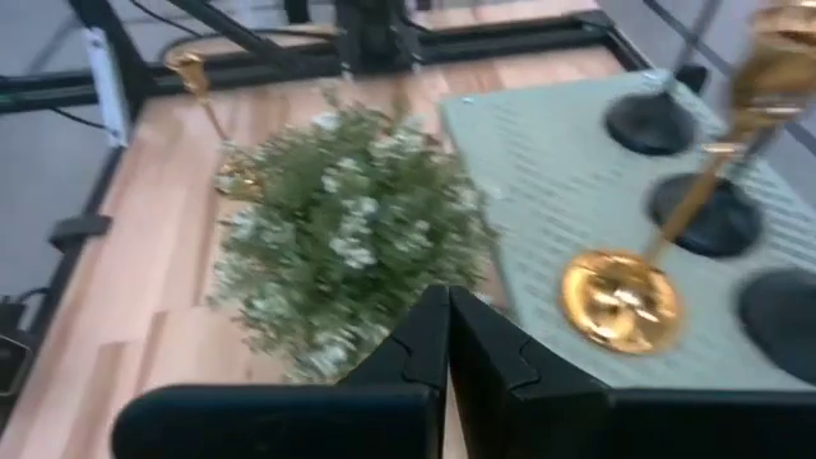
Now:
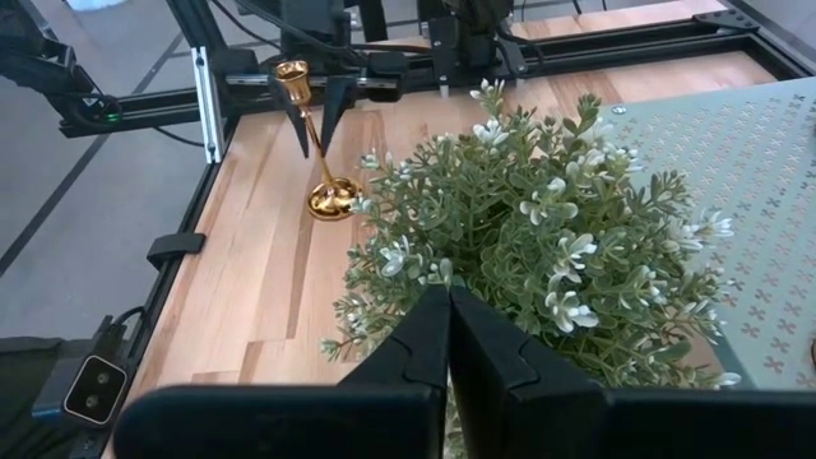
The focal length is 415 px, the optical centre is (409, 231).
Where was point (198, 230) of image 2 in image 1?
[102, 212]
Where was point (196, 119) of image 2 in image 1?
[96, 102]
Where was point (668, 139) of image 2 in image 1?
[498, 123]
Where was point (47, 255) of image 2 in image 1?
out of view
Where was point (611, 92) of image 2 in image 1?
[494, 79]
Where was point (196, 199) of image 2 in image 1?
[100, 183]
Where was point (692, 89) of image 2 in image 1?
[561, 78]
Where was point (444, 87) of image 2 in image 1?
[347, 73]
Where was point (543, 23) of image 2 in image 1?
[446, 13]
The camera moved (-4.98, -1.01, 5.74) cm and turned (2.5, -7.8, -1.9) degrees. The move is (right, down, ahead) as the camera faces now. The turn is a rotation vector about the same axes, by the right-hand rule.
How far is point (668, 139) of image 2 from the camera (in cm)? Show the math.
Match in image 1: (498, 123)
Lens distortion: small
With the camera's turn undone = (498, 123) rotated by (-2.5, 7.8, 1.9) degrees = (561, 142)
Shift in x = 561 - 668 = -107 px
Pixels from centre = 561 - 409 = 152 px
Depth = (focal length * move right - pixels from centre * move ahead) / shift = (415 * (-4.98) - 152 * 5.74) / (-107) = (-2066.7 - 872.48) / (-107) = -2939.18 / (-107) = 27.5 cm
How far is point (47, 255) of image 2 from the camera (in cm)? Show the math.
Match in image 1: out of view, so can't triangulate
Depth by eye ~ 172.5 cm
